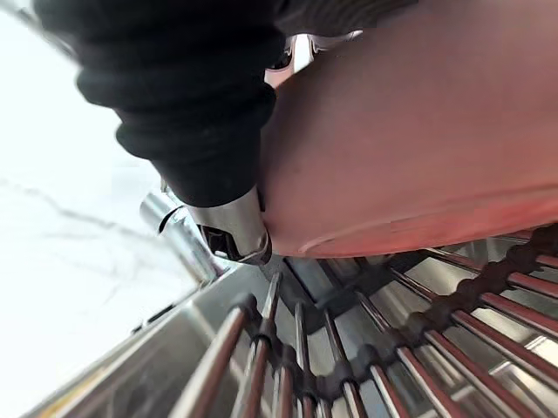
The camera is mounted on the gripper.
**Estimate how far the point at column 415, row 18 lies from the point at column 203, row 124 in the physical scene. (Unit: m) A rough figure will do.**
0.06 m

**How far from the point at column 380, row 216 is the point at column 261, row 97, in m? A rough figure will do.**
0.05 m

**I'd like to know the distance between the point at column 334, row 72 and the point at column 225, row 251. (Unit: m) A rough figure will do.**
0.07 m

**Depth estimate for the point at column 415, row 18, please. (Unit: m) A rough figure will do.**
0.06 m

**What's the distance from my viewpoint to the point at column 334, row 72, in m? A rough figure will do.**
0.07 m

